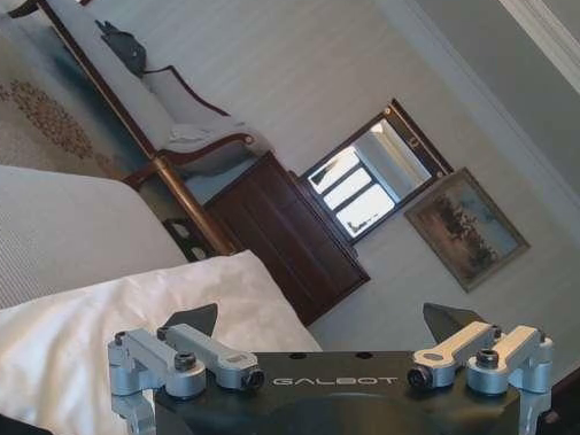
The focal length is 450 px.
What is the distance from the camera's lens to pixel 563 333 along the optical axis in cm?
348.0

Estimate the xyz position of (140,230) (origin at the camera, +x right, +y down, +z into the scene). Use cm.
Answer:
(-49.3, 4.2, 151.0)

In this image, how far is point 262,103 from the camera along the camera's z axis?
370.3cm

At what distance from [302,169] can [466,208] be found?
1332 mm

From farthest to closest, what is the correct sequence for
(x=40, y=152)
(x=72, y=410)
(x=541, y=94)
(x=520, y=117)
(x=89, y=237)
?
(x=520, y=117) > (x=541, y=94) > (x=40, y=152) > (x=89, y=237) > (x=72, y=410)

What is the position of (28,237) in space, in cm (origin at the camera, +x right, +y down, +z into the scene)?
(-55.8, 4.2, 97.2)

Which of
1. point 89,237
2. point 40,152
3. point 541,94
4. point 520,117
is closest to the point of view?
point 89,237

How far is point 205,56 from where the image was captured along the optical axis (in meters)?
3.742

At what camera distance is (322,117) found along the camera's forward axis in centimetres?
365.5

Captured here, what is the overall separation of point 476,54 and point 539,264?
5.507ft

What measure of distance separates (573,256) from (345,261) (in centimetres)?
182.9

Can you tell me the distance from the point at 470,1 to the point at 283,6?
1.525m

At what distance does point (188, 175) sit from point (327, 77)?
1.363m

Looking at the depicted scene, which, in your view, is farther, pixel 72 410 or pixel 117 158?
pixel 117 158

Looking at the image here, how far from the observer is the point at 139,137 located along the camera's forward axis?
3045 mm

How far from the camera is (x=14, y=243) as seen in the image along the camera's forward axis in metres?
0.918

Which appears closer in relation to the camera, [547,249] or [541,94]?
[541,94]

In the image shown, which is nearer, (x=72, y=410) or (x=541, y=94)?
(x=72, y=410)

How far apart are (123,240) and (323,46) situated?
2.826m

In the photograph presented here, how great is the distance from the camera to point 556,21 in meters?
2.434

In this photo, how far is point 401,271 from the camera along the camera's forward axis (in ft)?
11.813

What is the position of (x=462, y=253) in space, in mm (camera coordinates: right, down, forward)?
(1354, 280, 3546)

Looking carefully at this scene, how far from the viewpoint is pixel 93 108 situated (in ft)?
11.016
